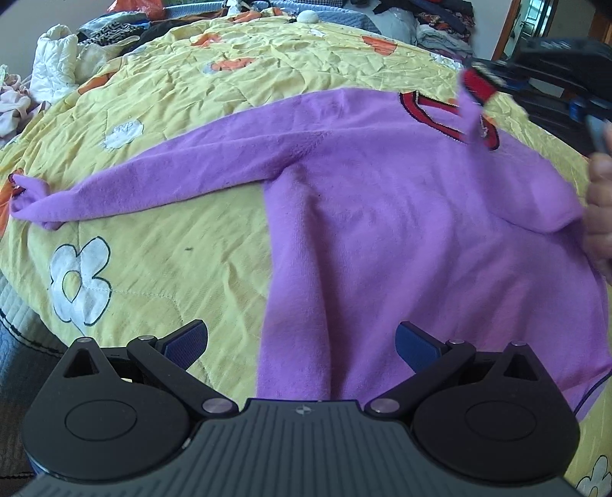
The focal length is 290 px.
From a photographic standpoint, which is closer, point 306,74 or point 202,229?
point 202,229

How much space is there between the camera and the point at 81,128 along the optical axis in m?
0.313

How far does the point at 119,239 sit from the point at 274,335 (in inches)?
6.81

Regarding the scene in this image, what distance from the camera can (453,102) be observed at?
0.405m

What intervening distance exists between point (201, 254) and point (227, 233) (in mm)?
29

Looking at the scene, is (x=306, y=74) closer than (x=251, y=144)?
No

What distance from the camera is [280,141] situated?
265 millimetres

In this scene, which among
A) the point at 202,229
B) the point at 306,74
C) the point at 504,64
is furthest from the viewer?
the point at 306,74

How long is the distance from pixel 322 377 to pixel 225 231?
0.468 feet

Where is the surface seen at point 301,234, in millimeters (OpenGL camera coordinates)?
(-2, 17, -220)

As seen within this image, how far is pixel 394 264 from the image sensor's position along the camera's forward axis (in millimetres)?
221

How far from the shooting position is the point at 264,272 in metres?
0.219

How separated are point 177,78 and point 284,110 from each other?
0.769 feet

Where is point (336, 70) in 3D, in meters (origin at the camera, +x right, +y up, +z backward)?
(0.058, 0.327, -0.419)

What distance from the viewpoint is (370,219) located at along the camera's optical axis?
0.245 meters

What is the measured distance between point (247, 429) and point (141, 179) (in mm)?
264

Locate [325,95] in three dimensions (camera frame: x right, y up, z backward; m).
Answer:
(0.030, 0.225, -0.350)

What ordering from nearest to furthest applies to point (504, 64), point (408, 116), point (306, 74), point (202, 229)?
point (504, 64), point (202, 229), point (408, 116), point (306, 74)

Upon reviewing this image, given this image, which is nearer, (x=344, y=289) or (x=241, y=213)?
(x=344, y=289)

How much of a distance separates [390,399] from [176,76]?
539 mm

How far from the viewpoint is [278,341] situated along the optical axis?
0.583 feet

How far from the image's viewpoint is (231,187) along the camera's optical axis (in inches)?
10.32

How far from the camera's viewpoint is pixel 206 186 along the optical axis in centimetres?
25.0
